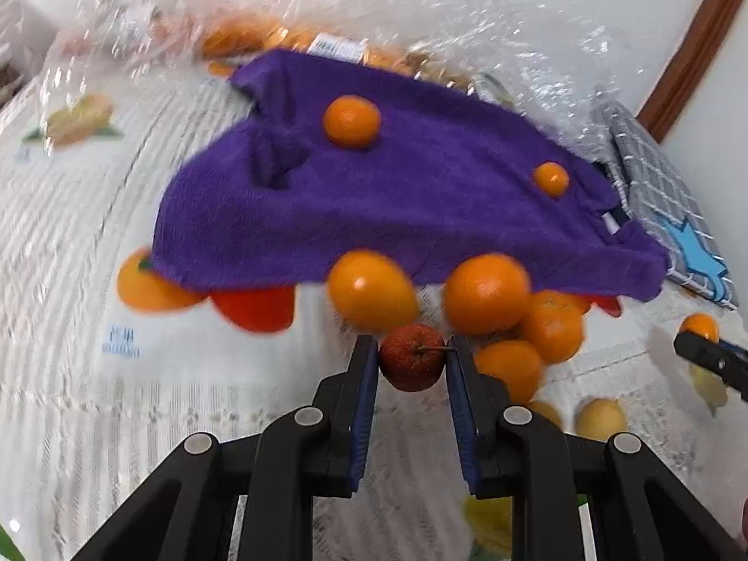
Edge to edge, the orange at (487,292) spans 4.4 cm.
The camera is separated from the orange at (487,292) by 16.0 cm.
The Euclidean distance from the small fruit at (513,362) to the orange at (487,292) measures 3.3 cm.
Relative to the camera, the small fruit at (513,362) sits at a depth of 14.6 cm.
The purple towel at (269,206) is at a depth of 14.1 cm.
